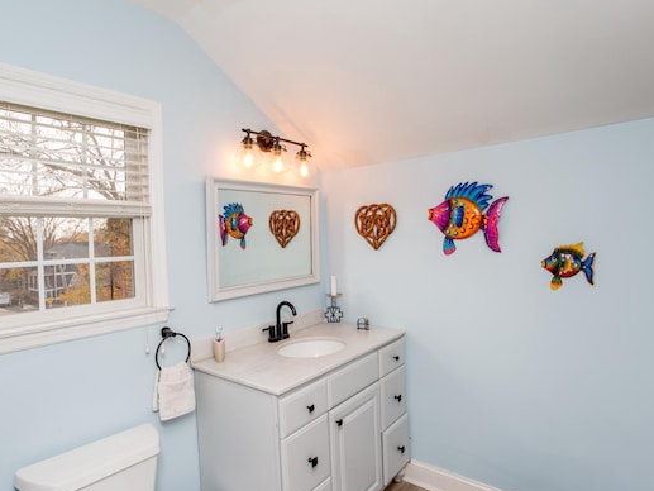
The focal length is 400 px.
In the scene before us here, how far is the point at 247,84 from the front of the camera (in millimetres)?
2145

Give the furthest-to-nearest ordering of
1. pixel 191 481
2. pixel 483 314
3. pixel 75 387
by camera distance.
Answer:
pixel 483 314 > pixel 191 481 > pixel 75 387

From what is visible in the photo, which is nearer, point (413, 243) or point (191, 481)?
point (191, 481)

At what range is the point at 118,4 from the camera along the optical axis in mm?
1646

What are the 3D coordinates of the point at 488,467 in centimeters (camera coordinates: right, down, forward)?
(85, 118, 224)

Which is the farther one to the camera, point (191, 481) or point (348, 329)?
point (348, 329)

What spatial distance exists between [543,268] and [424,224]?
2.08ft

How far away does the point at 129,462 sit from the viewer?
1441 mm

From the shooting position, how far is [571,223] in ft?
6.51

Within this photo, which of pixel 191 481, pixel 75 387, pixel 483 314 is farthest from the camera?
pixel 483 314

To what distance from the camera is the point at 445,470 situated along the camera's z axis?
2.37 metres

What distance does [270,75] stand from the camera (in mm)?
2052

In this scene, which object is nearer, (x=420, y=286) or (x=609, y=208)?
(x=609, y=208)

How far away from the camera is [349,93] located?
2.05m

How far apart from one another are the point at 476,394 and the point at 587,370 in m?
0.54

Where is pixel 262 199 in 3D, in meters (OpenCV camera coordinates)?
(-0.38, -0.27, 2.31)

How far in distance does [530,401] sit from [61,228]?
2320 mm

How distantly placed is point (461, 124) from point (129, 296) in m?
1.81

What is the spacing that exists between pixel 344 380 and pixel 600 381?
116 centimetres

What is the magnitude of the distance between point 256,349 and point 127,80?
143cm

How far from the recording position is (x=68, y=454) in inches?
56.2

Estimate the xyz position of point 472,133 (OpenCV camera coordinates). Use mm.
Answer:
(739, -576, 2130)

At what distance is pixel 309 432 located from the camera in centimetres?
172
